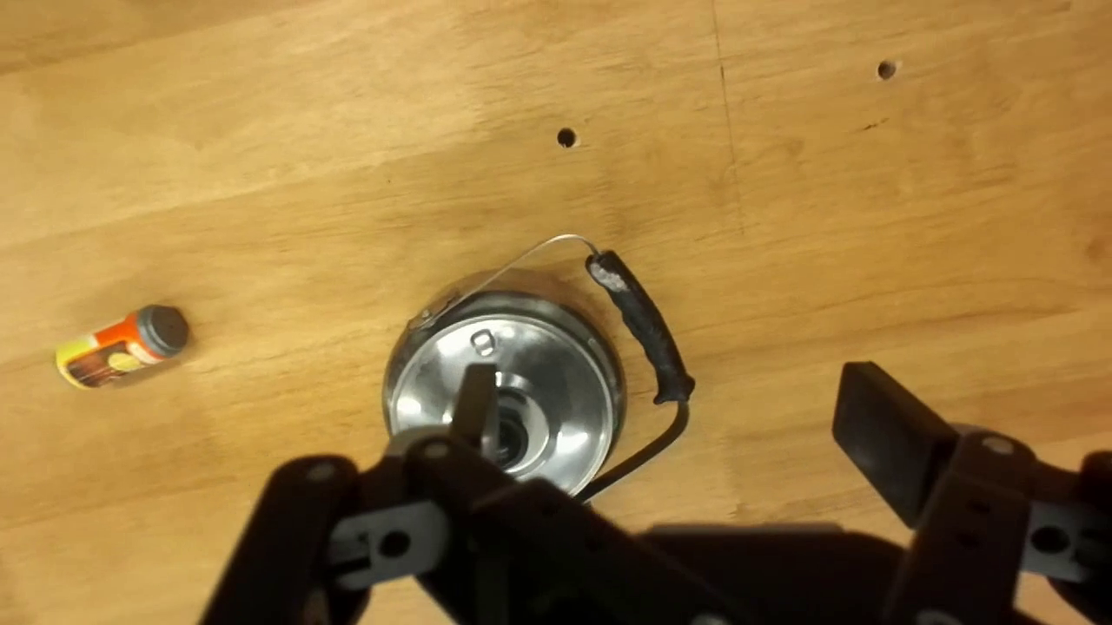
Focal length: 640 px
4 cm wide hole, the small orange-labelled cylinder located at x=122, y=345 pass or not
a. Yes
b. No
a. Yes
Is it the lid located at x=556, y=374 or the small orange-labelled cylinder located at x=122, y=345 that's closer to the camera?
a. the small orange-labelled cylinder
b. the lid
b. the lid
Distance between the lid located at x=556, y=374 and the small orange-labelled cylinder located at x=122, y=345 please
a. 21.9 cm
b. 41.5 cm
a. 21.9 cm
